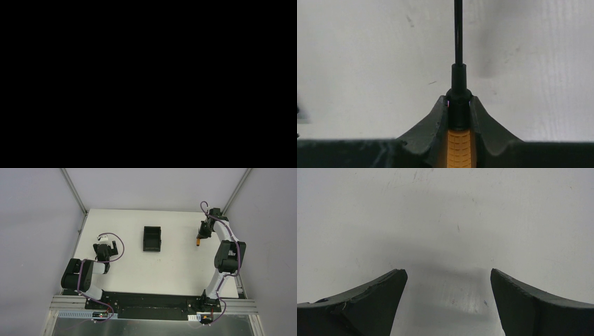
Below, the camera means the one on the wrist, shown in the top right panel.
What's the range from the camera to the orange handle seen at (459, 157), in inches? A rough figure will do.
6 inches

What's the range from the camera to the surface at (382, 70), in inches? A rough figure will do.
10 inches

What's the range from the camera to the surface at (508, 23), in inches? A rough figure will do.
8 inches

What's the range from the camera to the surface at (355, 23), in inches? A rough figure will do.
9 inches

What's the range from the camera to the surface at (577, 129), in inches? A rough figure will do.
9 inches

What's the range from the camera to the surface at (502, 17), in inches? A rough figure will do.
7 inches

